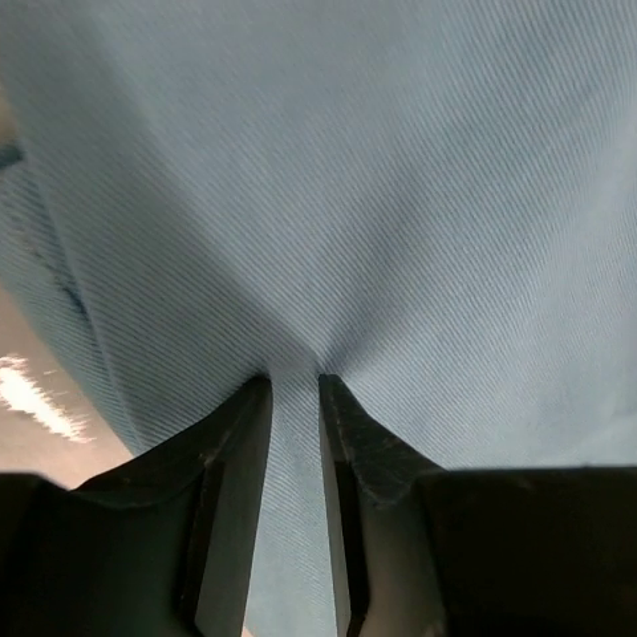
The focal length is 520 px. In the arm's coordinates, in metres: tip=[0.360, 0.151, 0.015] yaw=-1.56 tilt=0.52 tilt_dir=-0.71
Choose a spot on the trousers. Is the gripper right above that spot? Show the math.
Trousers: pixel (410, 199)
Where the gripper would land: (287, 382)
Gap right in the image ≈ 0.033 m
Gap up in the image ≈ 0.051 m
Image right, in the arm's axes = (cos(yaw), sin(yaw)) = (cos(-1.56), sin(-1.56)) = (0.011, -1.000)
Image up, in the arm's axes = (-sin(yaw), cos(yaw)) = (1.000, 0.011)
Move = gap right · image right + gap up · image up = 0.033 · (0.011, -1.000) + 0.051 · (1.000, 0.011) = (0.051, -0.032) m
Goal = tip + move = (0.360, 0.151) + (0.051, -0.032) = (0.411, 0.119) m
Distance to move = √(0.051² + (-0.032)²) = 0.060 m
Lined up (within 0.02 m)? 0.060 ≥ 0.02, so no
